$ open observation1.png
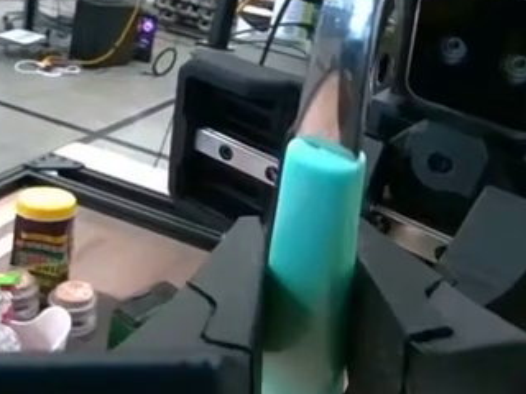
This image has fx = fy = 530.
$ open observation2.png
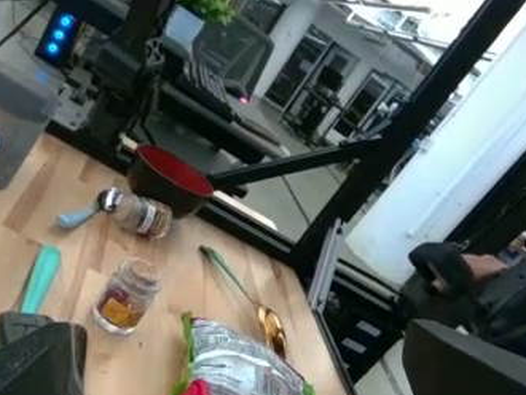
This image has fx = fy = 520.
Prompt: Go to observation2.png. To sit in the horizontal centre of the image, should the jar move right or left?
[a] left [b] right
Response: [b] right

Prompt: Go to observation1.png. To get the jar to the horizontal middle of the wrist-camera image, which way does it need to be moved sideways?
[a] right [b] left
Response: [a] right

